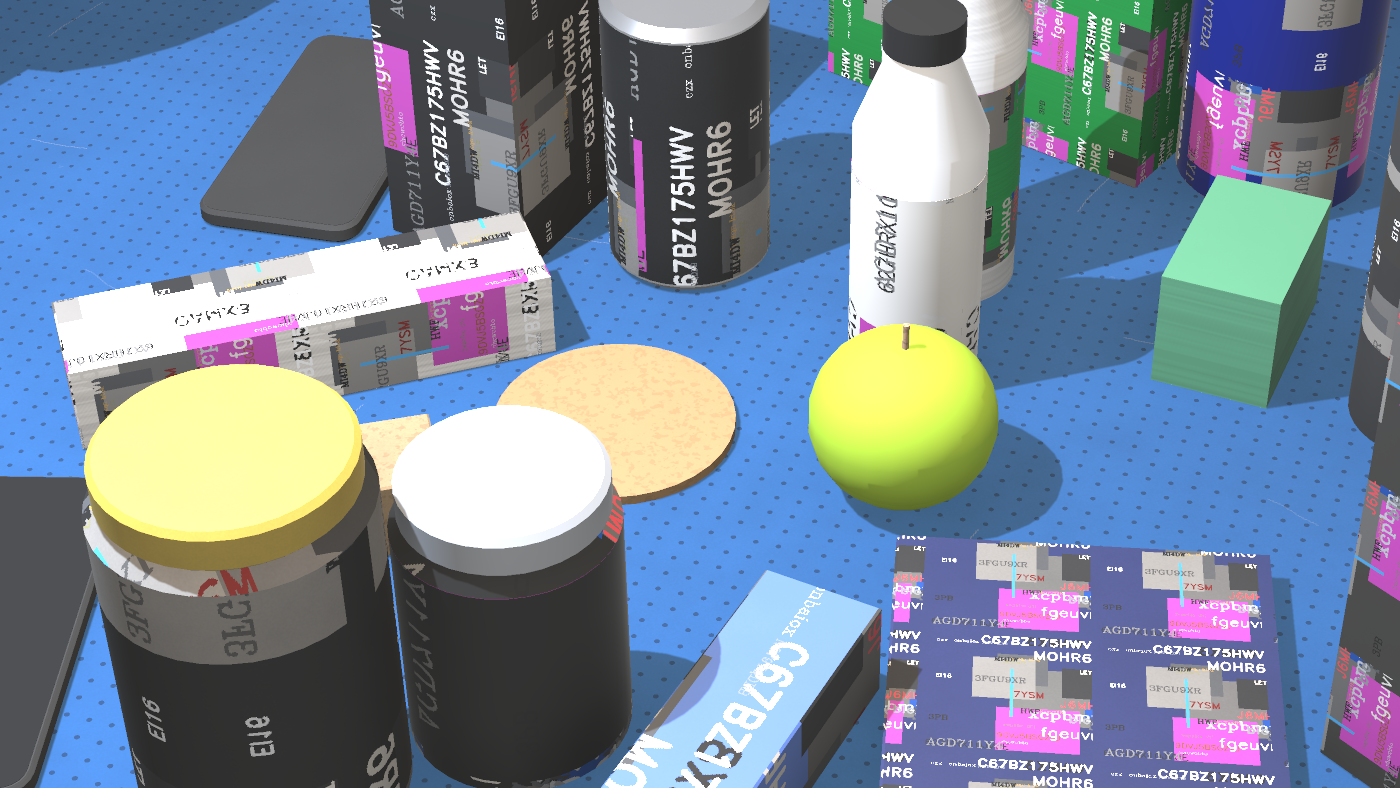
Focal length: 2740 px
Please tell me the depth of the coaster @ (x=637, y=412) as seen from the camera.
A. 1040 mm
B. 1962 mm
A. 1040 mm
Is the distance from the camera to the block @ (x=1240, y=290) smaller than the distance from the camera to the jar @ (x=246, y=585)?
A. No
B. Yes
A. No
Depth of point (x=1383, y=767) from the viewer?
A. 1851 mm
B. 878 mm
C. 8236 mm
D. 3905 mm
B. 878 mm
